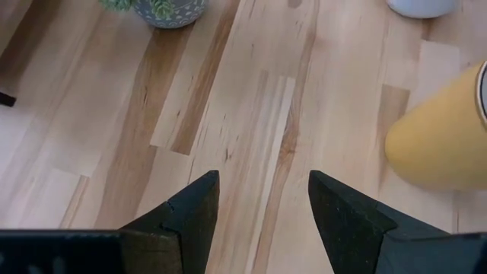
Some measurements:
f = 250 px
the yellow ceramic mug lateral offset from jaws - 130 millimetres right.
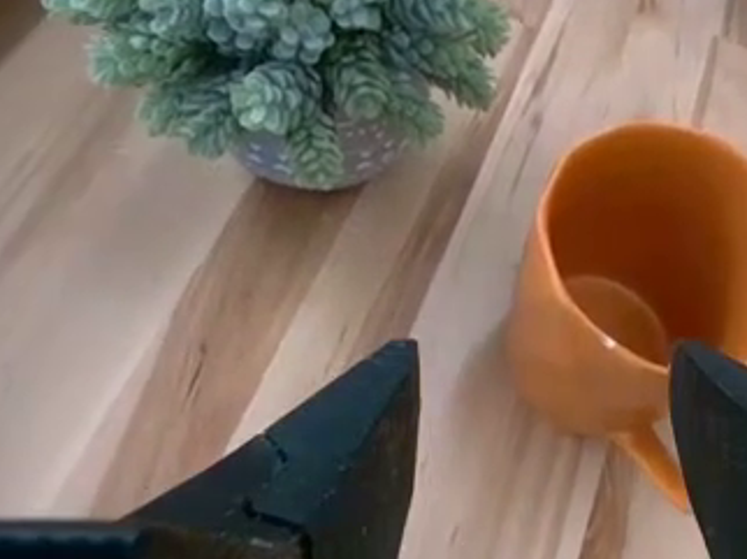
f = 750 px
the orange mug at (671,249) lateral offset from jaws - 59 millimetres right.
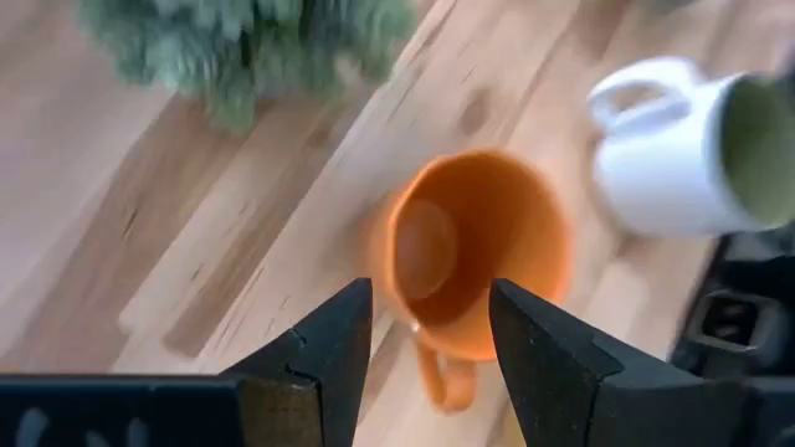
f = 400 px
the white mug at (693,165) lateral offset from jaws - 163 millimetres right.
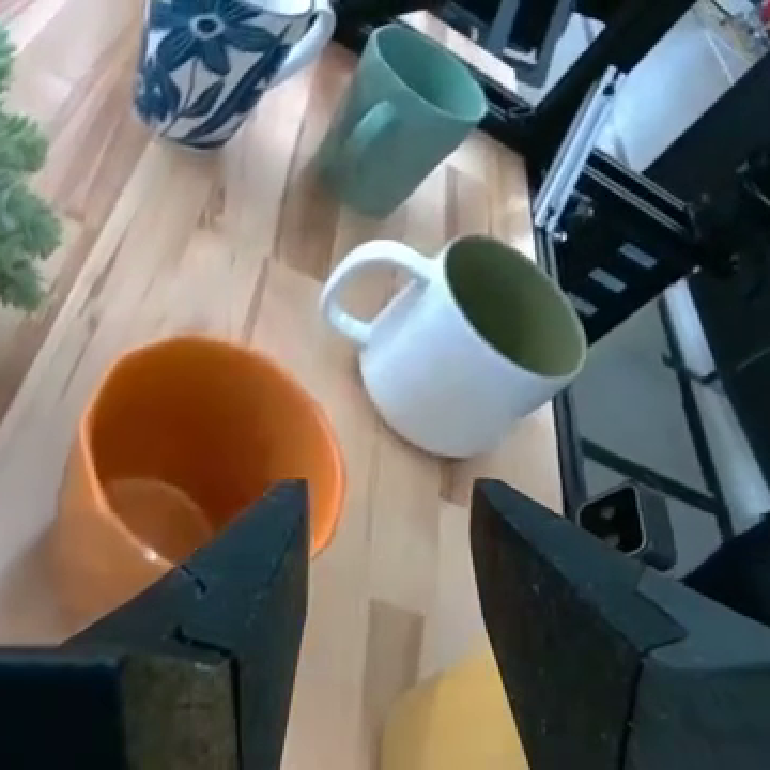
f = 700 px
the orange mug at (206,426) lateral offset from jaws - 61 millimetres left.
